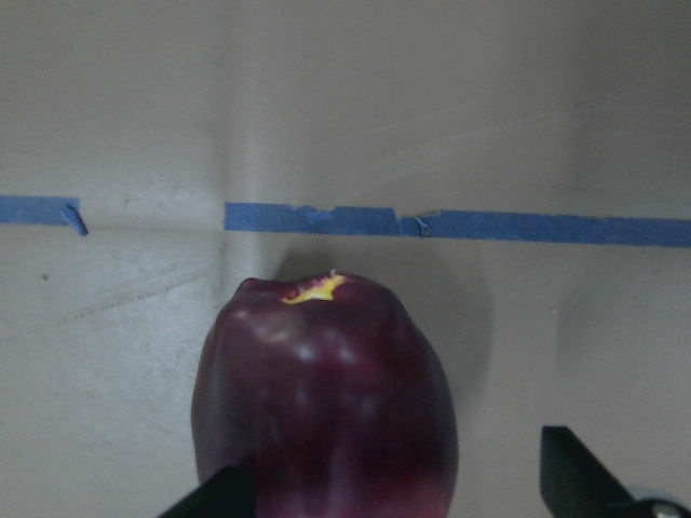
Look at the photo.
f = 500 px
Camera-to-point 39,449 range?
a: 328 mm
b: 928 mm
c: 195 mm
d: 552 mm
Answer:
c: 195 mm
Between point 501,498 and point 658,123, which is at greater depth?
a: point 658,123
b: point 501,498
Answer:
b: point 501,498
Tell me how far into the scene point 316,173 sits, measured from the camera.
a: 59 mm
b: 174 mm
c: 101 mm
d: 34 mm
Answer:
b: 174 mm
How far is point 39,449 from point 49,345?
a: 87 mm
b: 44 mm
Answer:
b: 44 mm
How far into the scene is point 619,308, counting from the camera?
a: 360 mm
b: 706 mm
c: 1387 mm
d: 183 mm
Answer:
d: 183 mm
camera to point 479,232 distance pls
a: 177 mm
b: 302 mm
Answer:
a: 177 mm
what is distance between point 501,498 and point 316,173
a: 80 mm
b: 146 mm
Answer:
b: 146 mm
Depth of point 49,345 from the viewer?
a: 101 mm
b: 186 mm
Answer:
b: 186 mm
